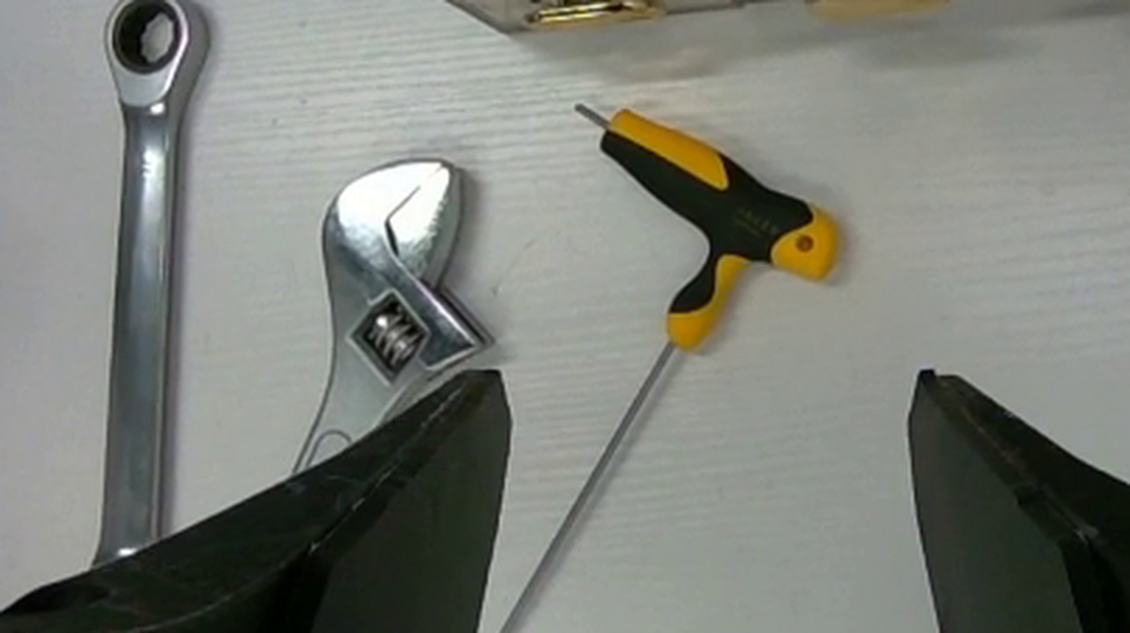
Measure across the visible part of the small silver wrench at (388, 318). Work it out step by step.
True span ≈ 4.8 cm
Endpoints: (333, 312), (480, 329)
Span in the image = sqrt((480 - 333)^2 + (329 - 312)^2) = 148 px
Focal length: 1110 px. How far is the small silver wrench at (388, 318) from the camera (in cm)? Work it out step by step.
Distance = focal length * true span / span in the image = 1110 * 4.8 / 148 = 36.0 cm
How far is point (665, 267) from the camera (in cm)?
33.3
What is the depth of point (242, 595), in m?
0.073
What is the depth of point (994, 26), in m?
0.320
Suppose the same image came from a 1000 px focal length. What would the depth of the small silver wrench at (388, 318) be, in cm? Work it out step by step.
Distance = focal length * true span / span in the image = 1000 * 4.8 / 148 = 32.4 cm
